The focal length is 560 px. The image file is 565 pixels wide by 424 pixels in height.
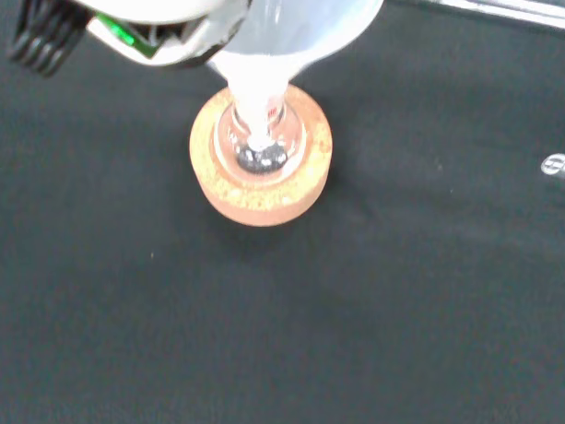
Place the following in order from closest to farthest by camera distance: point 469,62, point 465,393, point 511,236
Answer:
point 465,393 < point 511,236 < point 469,62

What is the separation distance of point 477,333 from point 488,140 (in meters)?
0.12

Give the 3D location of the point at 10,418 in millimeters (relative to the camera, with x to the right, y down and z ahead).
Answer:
(-140, 107, 294)

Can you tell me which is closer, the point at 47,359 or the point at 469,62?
the point at 47,359

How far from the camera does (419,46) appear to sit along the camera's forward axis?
36.8 cm

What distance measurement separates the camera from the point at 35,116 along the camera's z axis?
0.35 m

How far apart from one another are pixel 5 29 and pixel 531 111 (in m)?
0.34

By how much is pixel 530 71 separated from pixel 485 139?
0.06 m

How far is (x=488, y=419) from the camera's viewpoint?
0.971ft

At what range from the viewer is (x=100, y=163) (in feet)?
1.12

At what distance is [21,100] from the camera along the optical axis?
353 mm

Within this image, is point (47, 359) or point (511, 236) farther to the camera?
point (511, 236)

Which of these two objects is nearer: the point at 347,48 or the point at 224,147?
the point at 224,147

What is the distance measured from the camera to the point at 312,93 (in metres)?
0.36

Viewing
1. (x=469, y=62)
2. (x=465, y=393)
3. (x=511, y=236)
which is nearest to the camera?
(x=465, y=393)

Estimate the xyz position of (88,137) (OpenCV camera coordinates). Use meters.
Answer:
(-0.118, -0.045, 0.345)

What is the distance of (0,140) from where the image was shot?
0.34 metres

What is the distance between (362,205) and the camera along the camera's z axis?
1.093 feet

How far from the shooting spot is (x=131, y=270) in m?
0.32

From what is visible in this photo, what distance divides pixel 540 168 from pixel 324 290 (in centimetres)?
15.2

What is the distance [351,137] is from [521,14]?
146mm

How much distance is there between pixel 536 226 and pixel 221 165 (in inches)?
7.32

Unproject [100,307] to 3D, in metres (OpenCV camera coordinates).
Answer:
(-0.101, 0.053, 0.313)
